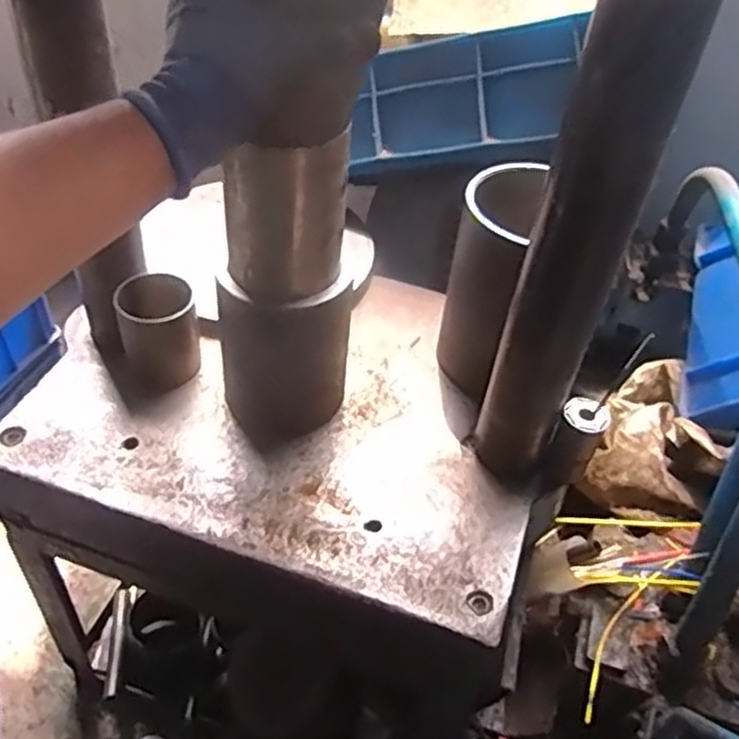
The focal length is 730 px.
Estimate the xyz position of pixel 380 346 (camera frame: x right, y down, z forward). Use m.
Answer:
(0.011, -0.024, 0.758)

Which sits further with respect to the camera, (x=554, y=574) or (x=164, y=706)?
(x=164, y=706)

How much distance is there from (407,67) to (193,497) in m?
0.507

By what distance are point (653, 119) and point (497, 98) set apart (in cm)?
35.2

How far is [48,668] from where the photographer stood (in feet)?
3.052

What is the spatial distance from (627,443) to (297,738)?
0.485 metres

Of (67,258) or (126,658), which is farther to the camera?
(126,658)

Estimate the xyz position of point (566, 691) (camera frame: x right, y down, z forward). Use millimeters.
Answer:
(177, 289, 660)

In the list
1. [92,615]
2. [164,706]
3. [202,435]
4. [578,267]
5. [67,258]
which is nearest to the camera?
[67,258]

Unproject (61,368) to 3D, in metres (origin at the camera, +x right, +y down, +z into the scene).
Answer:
(-0.291, -0.001, 0.694)

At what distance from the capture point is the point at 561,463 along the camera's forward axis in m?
0.641

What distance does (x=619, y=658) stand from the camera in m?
0.634

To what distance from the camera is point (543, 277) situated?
52.5 centimetres

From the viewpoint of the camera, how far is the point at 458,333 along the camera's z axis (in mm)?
705

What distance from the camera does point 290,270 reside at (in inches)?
21.96

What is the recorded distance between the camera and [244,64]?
1.344 ft

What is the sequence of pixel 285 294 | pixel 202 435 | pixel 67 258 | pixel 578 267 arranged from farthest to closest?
pixel 202 435
pixel 285 294
pixel 578 267
pixel 67 258

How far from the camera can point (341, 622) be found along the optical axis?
2.583 feet

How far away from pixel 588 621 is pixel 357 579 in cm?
23.2

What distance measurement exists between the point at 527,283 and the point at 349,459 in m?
0.227

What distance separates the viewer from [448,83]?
2.557 feet

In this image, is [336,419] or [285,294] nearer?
[285,294]
